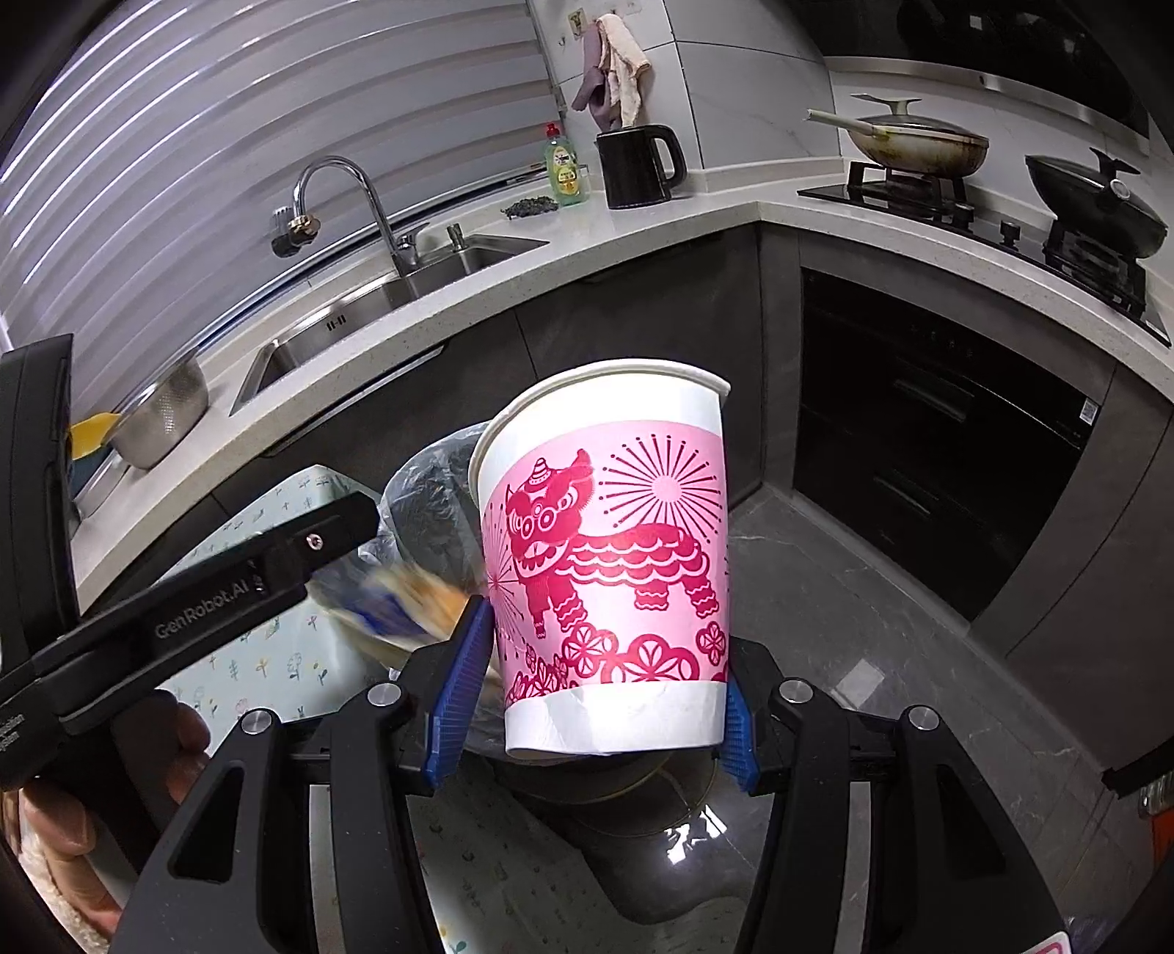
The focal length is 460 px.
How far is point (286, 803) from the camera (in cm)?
5.2
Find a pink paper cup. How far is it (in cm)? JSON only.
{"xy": [596, 481], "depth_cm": 9.1}
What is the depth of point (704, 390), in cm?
10.4
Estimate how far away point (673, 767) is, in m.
0.78
